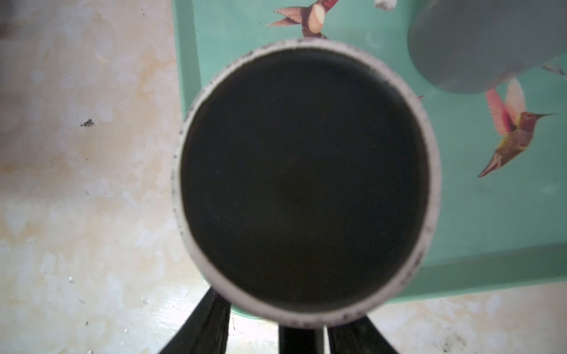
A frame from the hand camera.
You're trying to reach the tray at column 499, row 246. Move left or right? Right
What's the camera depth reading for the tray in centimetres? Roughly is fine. 14 cm
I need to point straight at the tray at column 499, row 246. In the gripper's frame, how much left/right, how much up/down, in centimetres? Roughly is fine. Right: 16 cm / down: 2 cm
